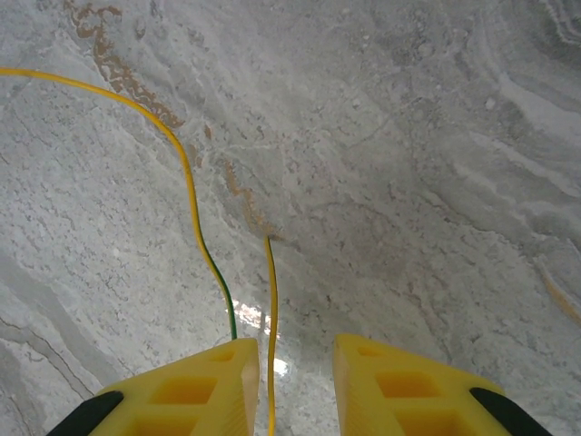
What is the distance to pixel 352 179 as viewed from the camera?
11.0 cm

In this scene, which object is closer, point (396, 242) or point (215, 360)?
point (215, 360)

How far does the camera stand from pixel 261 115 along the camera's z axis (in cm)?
11.7

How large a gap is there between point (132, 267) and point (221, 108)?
68 millimetres

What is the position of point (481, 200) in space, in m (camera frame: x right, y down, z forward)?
(0.054, -0.005, 0.101)

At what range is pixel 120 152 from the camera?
13.3cm

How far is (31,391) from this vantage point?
0.503 feet

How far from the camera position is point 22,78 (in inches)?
5.68

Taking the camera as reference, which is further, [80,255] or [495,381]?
[80,255]

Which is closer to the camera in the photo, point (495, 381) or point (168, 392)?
point (168, 392)

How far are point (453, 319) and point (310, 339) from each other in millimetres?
45

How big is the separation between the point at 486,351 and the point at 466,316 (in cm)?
1.2

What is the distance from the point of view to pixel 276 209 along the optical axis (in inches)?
4.64

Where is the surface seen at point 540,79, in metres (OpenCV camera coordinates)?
(0.067, -0.038, 0.095)

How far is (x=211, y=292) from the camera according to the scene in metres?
0.126

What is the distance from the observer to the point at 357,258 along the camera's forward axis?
4.38 inches

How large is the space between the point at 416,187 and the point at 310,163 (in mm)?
33

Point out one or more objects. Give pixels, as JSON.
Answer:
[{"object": "yellow-green strand", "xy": [194, 218]}]
